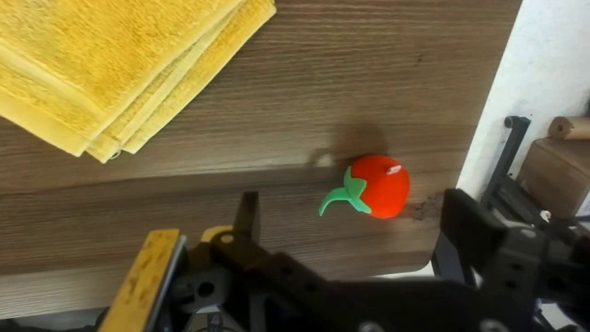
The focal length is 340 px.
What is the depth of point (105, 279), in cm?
34.0
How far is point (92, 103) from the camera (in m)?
0.230
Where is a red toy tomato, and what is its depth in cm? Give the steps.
Pixel: (382, 186)
Edges: (363, 212), (366, 155)
Size in pixels = √((366 - 363)² + (212 - 155)²) = 57 px
Actual size ≈ 4.8 cm
Distance from the camera = focal length × actual size / size in pixels = 340 × 4.8 / 57 = 28.6 cm
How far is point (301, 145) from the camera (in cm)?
28.3
